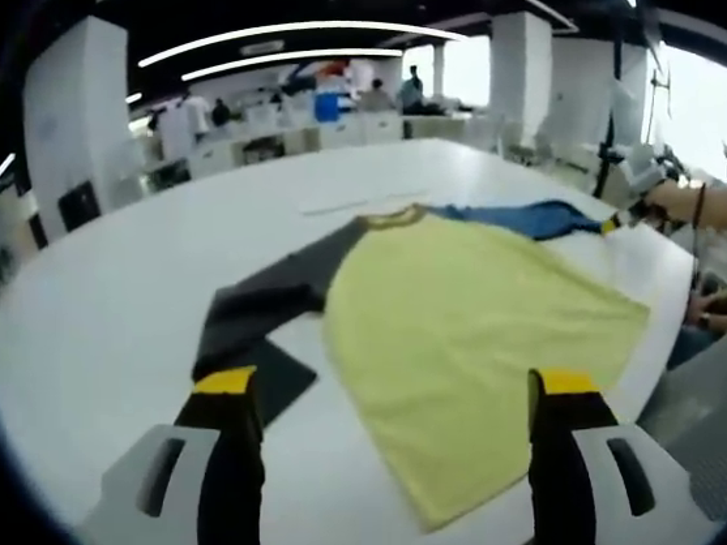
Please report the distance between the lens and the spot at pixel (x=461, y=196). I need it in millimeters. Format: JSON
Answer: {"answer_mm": 559}
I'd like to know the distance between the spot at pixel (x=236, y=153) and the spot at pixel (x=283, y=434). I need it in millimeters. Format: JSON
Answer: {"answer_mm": 2503}
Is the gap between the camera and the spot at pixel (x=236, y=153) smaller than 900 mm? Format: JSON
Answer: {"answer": false}
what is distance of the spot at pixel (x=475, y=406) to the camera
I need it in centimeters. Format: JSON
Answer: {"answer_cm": 19.4}
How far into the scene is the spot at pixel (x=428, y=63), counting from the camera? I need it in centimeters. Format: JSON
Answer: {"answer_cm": 480.9}
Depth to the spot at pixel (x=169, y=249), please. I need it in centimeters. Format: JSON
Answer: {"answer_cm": 45.6}
